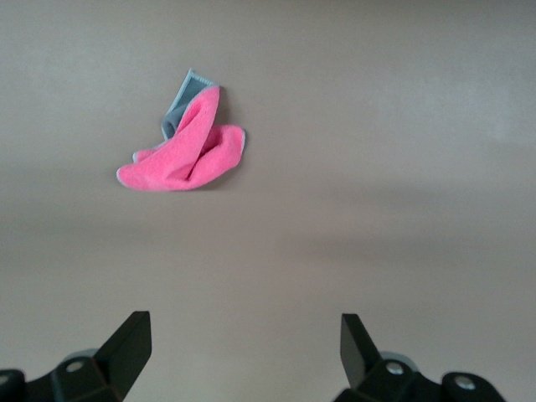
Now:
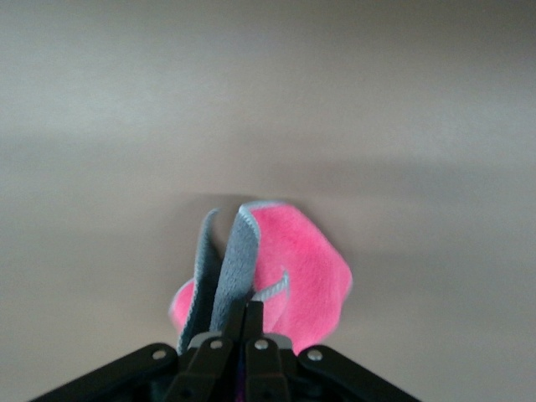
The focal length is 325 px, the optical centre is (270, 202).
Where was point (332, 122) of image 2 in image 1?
[236, 32]
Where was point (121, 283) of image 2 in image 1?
[109, 142]
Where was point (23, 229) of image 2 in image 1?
[44, 106]
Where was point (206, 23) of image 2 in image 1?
out of view
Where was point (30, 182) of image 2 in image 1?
[49, 73]
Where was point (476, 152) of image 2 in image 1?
[325, 51]
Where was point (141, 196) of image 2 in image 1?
[120, 82]
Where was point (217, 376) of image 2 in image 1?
on the gripper
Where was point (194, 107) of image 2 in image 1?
[151, 23]
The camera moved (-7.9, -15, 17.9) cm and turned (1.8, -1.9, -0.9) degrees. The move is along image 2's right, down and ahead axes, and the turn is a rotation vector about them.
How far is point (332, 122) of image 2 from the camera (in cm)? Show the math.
Match in image 1: (236, 32)
Lens distortion: small
Without the rotation = (236, 32) rotated by (-1.8, 1.9, 0.9) degrees = (250, 45)
Parallax in x = 250 - 332 = -82 px
Pixels from centre = 250 - 270 = -20 px
Depth = (focal length * move right - pixels from centre * move ahead) / parallax = (325 * (-7.9) - (-20) * 17.9) / (-82) = (-2567.5 - (-358)) / (-82) = -2209.5 / (-82) = 26.9 cm
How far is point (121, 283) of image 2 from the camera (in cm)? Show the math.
Match in image 1: (109, 142)
Lens distortion: small
Without the rotation = (109, 142) rotated by (-1.8, 1.9, 0.9) degrees = (124, 151)
Parallax in y = 151 - 283 = -132 px
Pixels from centre = 151 - 202 = -51 px
Depth = (focal length * move down - pixels from centre * move ahead) / parallax = (325 * (-15) - (-51) * 17.9) / (-132) = (-4875 - (-912.9)) / (-132) = -3962.1 / (-132) = 30.0 cm
